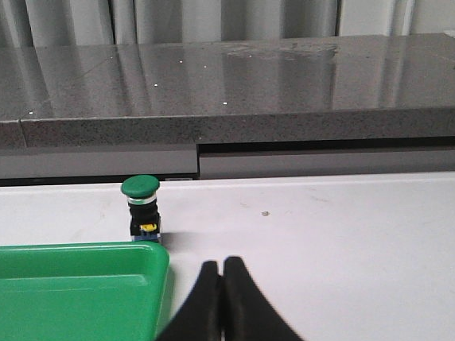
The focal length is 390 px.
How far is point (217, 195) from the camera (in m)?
0.523
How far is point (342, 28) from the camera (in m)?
1.071
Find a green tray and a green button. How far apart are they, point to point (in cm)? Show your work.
Green tray: at (68, 311), depth ≈ 34.9 cm
Green button: at (140, 186), depth ≈ 38.7 cm
Difference in the image plane ≈ 12.4 cm
Depth difference = 38.7 - 34.9 = 3.8 cm
Straight-line distance = sqrt(difference in the image plane^2 + depth difference^2) = sqrt(12.4^2 + 3.8^2) = 13.0 cm
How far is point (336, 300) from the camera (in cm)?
35.1
